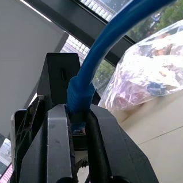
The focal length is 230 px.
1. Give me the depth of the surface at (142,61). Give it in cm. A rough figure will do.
51 centimetres
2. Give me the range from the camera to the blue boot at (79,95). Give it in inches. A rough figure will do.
3 inches
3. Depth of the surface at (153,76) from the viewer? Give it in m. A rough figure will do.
0.46 metres
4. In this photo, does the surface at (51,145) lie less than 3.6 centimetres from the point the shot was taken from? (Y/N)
N
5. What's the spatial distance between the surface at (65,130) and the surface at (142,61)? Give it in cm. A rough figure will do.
46 centimetres
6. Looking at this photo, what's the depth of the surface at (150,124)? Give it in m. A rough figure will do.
0.43 metres
